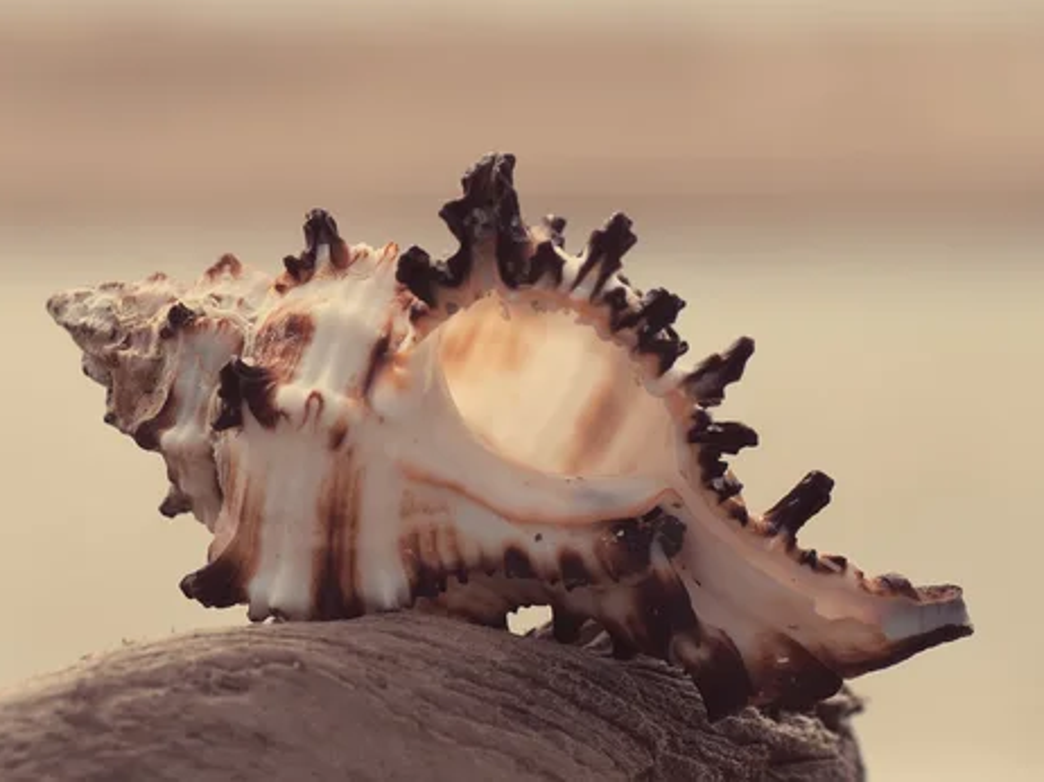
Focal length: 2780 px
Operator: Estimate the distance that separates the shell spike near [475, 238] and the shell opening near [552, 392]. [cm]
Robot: 2.0 centimeters
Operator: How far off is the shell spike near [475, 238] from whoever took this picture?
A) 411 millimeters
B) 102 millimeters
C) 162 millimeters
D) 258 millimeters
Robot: D
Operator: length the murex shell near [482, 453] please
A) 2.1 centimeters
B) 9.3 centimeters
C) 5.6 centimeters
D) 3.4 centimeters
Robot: B
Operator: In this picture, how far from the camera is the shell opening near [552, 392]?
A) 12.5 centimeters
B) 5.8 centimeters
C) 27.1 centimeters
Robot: C
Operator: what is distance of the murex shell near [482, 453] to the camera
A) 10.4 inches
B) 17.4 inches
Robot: A
